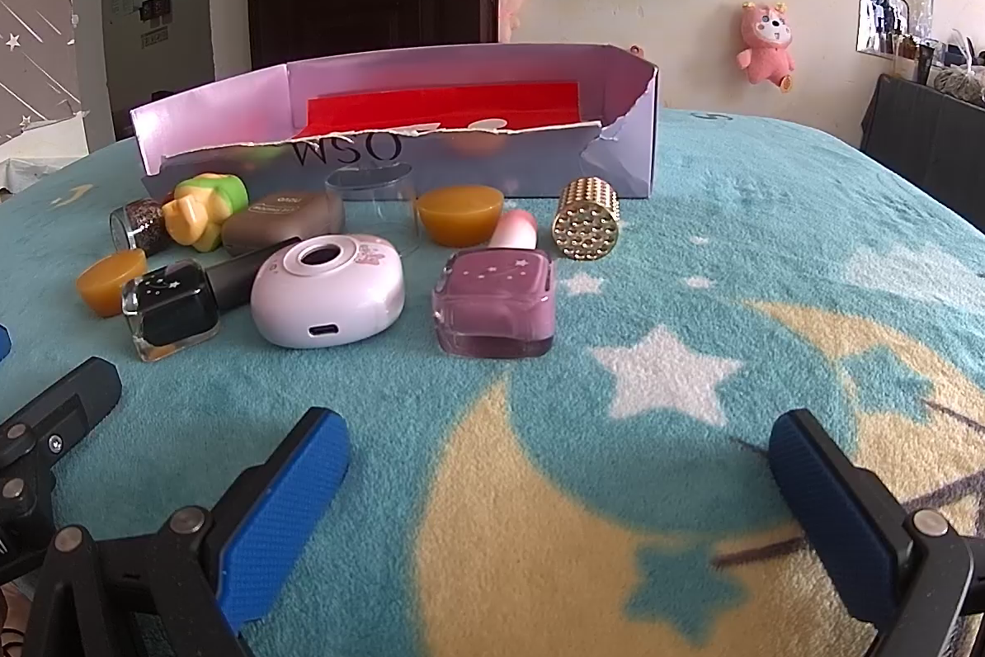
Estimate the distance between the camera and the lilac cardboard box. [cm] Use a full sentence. From the viewpoint of this photo, the lilac cardboard box is 23.6 centimetres away.
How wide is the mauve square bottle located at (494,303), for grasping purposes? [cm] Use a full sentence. The real width of the mauve square bottle located at (494,303) is roughly 3.4 centimetres.
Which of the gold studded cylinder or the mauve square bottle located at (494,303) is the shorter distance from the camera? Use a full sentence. Measured from the camera, the closer of the gold studded cylinder and the mauve square bottle located at (494,303) is the mauve square bottle.
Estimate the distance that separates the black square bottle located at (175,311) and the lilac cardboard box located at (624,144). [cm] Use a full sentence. Measured point to point, the black square bottle located at (175,311) and the lilac cardboard box are 20.3 centimetres apart.
